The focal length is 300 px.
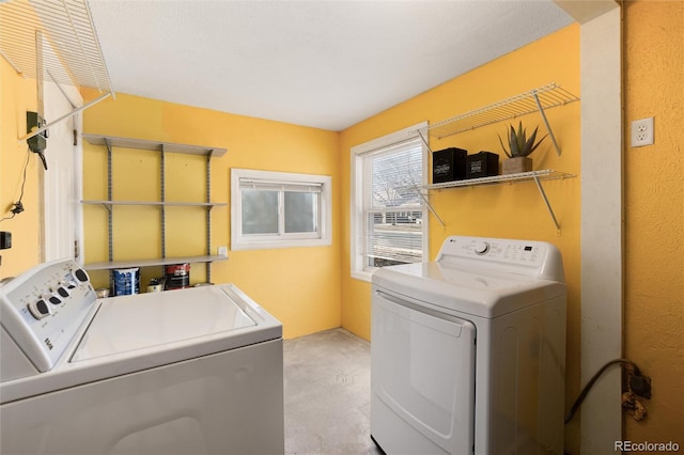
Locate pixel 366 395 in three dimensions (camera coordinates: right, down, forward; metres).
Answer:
(0.18, 1.26, 2.24)

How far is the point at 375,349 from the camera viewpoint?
167cm

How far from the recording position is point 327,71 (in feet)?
7.02

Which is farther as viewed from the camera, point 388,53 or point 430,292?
point 388,53

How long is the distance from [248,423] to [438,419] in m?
0.83

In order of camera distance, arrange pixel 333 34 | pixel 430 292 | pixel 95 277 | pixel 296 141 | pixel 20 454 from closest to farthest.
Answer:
1. pixel 20 454
2. pixel 430 292
3. pixel 333 34
4. pixel 95 277
5. pixel 296 141

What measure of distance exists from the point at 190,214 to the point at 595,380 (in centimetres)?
309

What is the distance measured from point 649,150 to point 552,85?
528 millimetres

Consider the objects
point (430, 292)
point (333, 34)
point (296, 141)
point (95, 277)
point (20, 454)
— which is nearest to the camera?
point (20, 454)

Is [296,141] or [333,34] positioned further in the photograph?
[296,141]

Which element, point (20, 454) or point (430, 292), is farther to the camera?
point (430, 292)

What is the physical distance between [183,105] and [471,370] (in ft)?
9.81

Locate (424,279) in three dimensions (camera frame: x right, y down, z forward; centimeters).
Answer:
(39, 25, 143)

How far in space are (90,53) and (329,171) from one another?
2.30 m

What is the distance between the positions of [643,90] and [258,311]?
1.98m

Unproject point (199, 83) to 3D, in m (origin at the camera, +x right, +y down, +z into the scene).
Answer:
(-1.11, -1.11, 2.33)

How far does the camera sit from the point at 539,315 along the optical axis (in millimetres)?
1333

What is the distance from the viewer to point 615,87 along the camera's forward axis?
1.44 m

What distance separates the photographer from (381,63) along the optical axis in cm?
204

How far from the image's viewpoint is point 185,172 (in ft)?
9.01

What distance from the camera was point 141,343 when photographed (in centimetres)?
86

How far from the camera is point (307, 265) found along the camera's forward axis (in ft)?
11.1

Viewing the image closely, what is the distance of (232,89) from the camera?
7.92 feet
